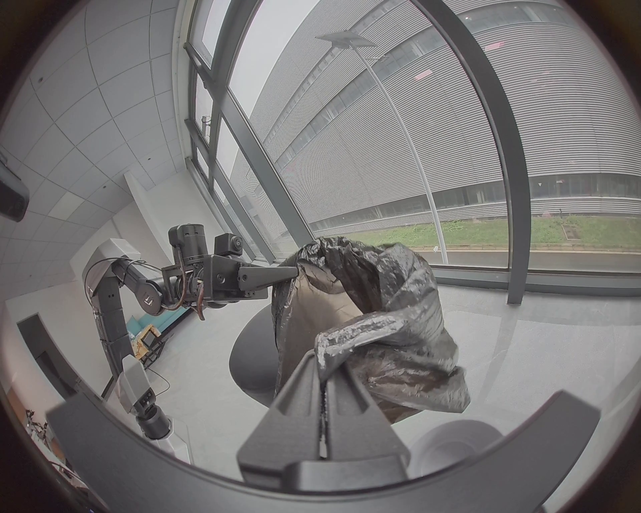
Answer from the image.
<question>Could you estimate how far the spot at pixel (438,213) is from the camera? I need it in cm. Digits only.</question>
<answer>67.5</answer>
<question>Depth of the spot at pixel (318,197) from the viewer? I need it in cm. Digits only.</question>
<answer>119.6</answer>
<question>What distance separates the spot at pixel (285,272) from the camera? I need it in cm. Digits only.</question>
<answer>19.5</answer>
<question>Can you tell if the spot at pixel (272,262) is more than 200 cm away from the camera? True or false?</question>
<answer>True.</answer>
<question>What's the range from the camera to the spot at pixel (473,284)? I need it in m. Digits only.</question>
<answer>0.639</answer>
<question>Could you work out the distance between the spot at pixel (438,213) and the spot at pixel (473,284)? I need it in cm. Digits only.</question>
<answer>37.0</answer>
